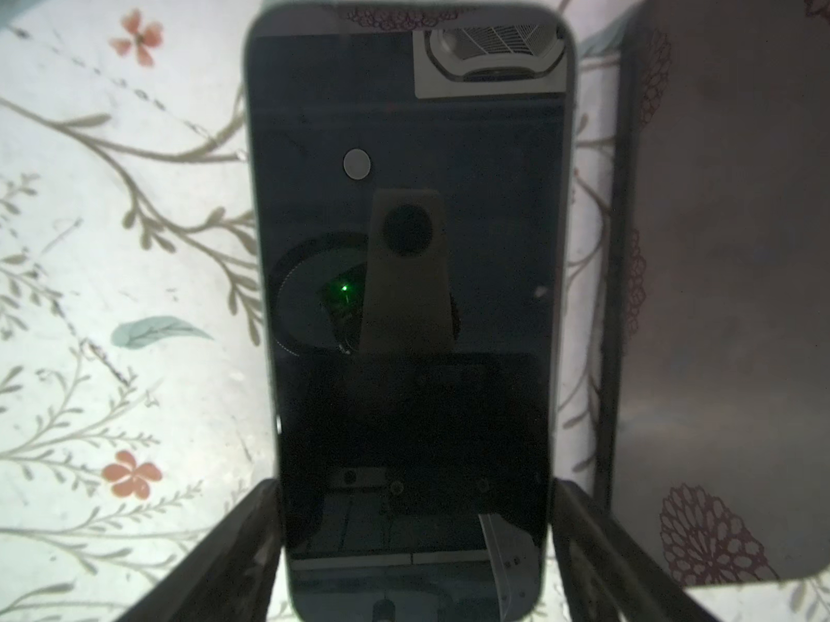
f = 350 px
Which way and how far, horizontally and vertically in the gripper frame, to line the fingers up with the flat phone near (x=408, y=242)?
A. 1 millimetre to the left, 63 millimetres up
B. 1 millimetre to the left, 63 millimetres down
A.
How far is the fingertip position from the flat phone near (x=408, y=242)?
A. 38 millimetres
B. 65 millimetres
B.
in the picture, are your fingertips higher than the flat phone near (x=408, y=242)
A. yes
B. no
B.
